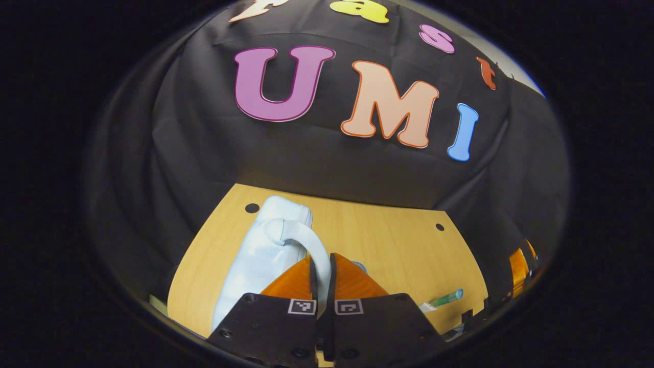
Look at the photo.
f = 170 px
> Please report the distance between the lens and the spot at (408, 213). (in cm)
I'd say 69.6 centimeters.
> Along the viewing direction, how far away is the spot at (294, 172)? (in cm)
It's 60.5 centimeters away.
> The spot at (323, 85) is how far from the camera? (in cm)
Its depth is about 39.0 centimeters.
